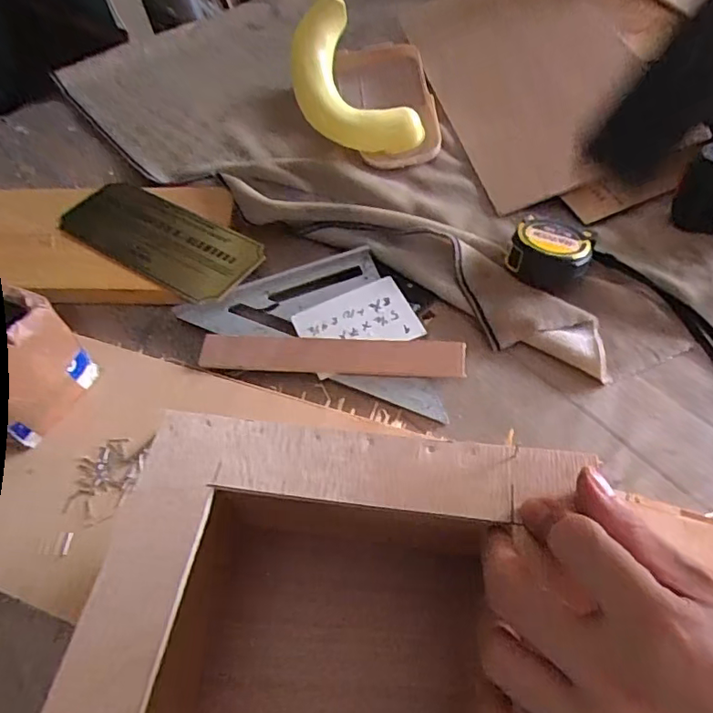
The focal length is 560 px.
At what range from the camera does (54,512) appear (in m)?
0.40

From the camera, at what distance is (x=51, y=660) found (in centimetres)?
34.4

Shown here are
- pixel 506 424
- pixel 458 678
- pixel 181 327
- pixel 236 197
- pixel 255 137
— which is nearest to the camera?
pixel 458 678

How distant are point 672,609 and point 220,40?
89.4 centimetres

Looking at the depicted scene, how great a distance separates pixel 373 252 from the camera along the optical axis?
511 mm

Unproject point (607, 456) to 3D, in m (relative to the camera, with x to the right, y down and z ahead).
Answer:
(0.175, 0.069, 0.391)

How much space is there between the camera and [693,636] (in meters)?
0.17

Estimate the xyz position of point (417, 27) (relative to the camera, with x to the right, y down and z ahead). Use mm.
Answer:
(90, -490, 840)

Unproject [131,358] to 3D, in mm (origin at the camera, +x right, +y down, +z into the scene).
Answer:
(-191, 2, 477)

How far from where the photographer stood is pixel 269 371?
0.46 m

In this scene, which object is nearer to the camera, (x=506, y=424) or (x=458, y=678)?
(x=458, y=678)

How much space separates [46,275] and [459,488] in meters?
0.46

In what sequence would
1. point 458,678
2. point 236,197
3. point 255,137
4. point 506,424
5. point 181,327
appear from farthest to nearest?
1. point 255,137
2. point 236,197
3. point 181,327
4. point 506,424
5. point 458,678

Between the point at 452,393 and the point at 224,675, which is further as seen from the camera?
the point at 452,393

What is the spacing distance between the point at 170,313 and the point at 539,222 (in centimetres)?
33.6

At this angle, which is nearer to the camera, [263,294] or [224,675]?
[224,675]

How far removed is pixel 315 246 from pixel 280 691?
37.4 centimetres

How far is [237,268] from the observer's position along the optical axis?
508mm

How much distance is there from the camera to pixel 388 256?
1.680ft

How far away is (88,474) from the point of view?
415 mm

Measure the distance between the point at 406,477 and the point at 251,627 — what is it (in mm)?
150

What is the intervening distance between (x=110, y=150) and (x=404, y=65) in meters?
0.38

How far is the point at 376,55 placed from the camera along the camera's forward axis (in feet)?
2.35
